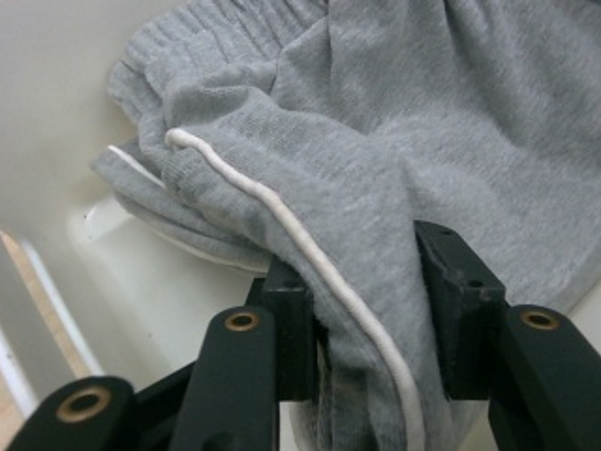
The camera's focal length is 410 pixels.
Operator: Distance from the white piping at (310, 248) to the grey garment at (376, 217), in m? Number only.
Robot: 0.019
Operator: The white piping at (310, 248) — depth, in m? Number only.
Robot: 0.082
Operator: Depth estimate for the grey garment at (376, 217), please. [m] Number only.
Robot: 0.091
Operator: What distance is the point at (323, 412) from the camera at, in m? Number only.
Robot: 0.080
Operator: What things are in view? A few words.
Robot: grey garment, white bin, black gripper
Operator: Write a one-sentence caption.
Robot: A black gripper grasps a grey garment with white piping in a white bin.
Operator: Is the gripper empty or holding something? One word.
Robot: Holding
